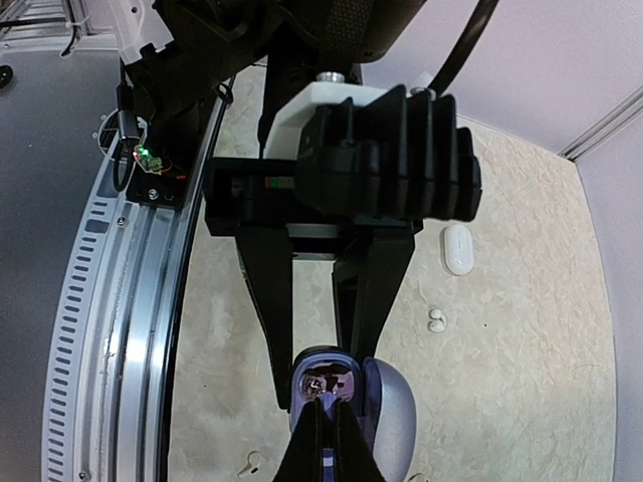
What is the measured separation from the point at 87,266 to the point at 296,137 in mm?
314

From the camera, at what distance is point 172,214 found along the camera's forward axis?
35.1cm

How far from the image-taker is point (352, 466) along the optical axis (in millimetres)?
61

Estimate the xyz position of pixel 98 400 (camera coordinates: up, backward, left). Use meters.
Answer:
(-0.157, -0.261, 0.219)

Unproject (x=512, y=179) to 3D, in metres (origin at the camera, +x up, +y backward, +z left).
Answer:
(0.102, -0.513, -0.321)

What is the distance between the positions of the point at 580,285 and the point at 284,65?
0.583m

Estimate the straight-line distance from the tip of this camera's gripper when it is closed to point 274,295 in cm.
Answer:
5.1

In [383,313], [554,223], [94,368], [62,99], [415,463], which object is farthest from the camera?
[554,223]

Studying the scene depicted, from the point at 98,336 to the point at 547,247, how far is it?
24.70 inches

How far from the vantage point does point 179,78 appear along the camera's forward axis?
0.848 ft

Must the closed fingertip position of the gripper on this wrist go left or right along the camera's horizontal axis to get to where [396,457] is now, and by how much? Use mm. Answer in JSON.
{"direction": "right", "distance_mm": 24}

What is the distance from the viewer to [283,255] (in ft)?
0.418

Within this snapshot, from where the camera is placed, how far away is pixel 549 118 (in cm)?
56.9

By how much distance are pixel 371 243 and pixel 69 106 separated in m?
0.473

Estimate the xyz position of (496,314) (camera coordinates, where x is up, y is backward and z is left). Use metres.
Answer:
(-0.099, -0.407, -0.230)

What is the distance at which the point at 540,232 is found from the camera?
1.594 feet

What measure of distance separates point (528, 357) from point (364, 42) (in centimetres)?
45.1

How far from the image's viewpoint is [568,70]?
0.446 meters

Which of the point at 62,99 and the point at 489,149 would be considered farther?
the point at 489,149

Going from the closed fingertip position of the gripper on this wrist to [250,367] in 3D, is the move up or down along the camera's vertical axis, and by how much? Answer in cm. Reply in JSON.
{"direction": "down", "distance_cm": 7.2}

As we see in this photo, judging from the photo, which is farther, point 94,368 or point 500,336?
point 500,336

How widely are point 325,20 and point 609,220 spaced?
2.313 feet

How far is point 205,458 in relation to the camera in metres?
0.270

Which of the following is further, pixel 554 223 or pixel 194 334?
pixel 554 223

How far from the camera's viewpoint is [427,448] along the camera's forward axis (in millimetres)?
323

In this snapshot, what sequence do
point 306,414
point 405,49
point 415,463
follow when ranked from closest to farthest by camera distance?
1. point 306,414
2. point 415,463
3. point 405,49

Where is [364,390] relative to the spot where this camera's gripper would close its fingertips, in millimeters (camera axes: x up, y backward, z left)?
(-4, -26, -14)
